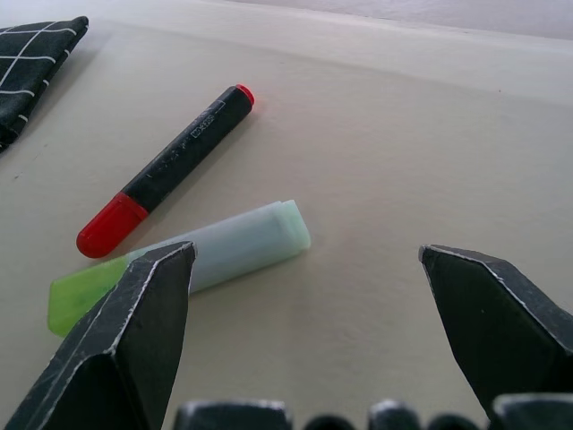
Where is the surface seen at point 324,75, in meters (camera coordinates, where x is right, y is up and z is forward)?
(0.026, 0.086, 0.218)

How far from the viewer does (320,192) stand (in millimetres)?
171

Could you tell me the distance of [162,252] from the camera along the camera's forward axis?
0.277 ft

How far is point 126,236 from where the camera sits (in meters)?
0.183

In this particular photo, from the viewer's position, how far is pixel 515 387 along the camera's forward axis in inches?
2.53

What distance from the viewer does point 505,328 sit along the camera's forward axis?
6.6cm

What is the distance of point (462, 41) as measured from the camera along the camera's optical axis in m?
0.219

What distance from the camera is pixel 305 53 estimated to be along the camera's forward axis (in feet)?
0.766

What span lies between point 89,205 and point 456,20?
0.257 meters

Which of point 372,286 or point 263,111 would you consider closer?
point 372,286

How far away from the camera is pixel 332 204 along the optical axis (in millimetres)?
167

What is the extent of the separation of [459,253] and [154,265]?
7.0cm

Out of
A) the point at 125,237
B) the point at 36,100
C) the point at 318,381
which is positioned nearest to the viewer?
the point at 318,381

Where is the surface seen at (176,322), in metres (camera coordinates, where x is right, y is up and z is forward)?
(-0.024, -0.024, 0.080)

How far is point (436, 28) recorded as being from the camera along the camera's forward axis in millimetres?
230

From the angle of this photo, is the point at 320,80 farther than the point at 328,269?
Yes

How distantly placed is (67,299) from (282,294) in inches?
3.72

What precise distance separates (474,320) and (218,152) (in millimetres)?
154

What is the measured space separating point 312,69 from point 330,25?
2.03 inches

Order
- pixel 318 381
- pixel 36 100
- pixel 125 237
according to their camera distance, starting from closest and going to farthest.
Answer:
pixel 318 381 < pixel 125 237 < pixel 36 100

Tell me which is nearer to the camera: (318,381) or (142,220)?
(318,381)

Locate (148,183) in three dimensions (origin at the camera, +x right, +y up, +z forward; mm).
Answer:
(-70, 17, 184)

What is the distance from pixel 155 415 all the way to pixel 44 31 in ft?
1.167
